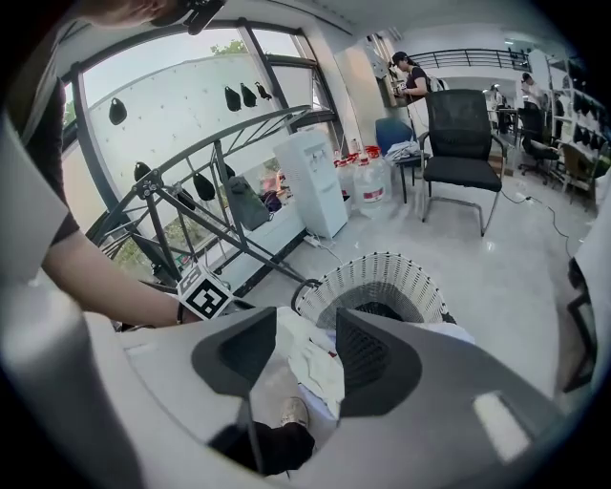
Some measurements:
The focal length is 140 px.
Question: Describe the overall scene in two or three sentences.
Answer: A wide-angle view shows a bright indoor workspace with large windows, a glossy pale floor, and several chairs. Two dark gripper jaws hold a piece of pale cloth in the foreground, near a woven basket and a dark metal rack. A few people are in the background.

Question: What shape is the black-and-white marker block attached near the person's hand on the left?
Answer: It is shaped like a cube, with square faces.

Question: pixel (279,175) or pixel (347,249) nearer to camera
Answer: Going with pixel (347,249).

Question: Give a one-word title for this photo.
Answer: Workspace

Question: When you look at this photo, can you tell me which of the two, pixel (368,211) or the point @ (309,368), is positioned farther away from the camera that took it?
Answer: That would be pixel (368,211).

